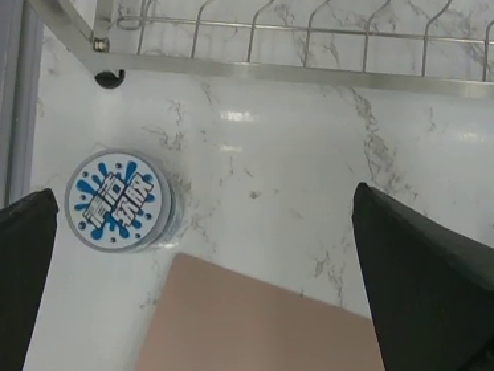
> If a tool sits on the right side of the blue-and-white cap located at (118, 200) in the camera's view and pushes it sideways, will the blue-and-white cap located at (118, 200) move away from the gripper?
yes
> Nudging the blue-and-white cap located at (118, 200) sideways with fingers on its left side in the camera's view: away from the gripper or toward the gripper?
toward the gripper
